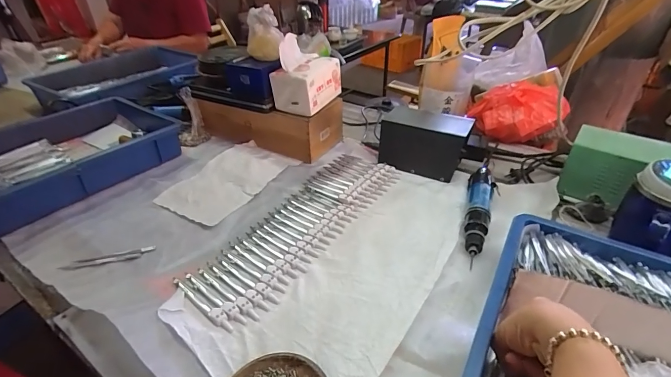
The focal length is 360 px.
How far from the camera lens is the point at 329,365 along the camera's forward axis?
388mm

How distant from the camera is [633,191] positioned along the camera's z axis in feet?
1.716

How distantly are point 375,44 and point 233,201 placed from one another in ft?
5.884

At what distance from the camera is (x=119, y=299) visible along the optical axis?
44.4 centimetres

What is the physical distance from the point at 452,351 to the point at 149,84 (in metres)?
1.030

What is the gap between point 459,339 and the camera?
0.404 metres

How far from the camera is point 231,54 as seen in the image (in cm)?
84.4

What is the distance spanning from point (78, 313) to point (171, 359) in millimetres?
157

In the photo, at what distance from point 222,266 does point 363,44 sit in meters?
1.922

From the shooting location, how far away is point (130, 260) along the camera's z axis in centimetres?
53.4

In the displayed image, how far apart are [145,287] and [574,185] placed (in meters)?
0.723

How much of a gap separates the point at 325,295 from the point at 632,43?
1846mm

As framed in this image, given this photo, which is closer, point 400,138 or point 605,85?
point 400,138

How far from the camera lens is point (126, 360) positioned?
1.342 feet

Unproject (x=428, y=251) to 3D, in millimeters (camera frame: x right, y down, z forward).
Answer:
(137, 93, 525)

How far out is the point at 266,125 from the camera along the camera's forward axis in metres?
0.791

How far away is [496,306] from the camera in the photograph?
0.379 metres

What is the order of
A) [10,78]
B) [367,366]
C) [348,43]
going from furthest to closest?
1. [348,43]
2. [10,78]
3. [367,366]

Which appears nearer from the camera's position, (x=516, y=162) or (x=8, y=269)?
(x=8, y=269)

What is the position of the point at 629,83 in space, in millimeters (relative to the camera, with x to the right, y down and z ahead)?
(1369, -492, 1671)

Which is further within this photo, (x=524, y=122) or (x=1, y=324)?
(x=524, y=122)

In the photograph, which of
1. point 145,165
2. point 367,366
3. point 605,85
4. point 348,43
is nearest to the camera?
point 367,366

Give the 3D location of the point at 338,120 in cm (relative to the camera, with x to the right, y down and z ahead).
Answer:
(0.6, -15.5, 81.2)
